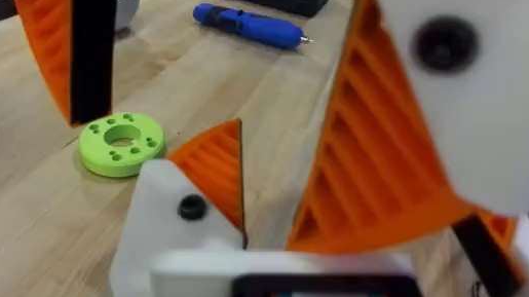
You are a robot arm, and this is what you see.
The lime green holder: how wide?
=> Approx. 8.5 cm.
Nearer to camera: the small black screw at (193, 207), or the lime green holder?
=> The small black screw.
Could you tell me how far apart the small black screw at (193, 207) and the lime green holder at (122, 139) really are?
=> Approx. 32.3 cm.
